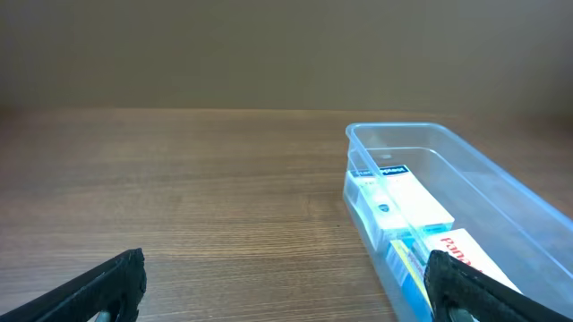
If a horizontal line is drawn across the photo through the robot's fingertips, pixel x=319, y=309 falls below it.
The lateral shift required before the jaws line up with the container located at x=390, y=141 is 5.2 inches right.
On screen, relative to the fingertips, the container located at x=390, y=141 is higher.
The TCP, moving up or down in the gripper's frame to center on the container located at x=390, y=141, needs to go 2.6 inches down.
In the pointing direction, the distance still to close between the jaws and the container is 10.7 inches.
